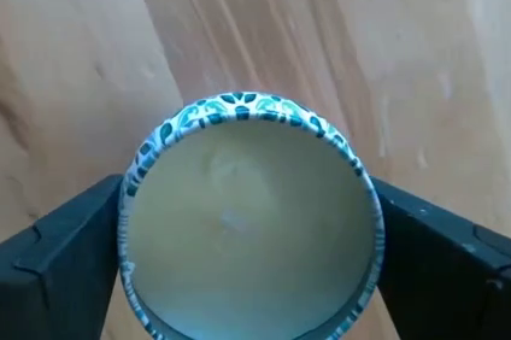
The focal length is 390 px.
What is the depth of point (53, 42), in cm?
11.6
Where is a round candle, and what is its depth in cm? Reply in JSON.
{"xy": [252, 224], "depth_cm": 8.9}
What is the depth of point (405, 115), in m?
0.118
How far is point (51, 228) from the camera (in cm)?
7.2
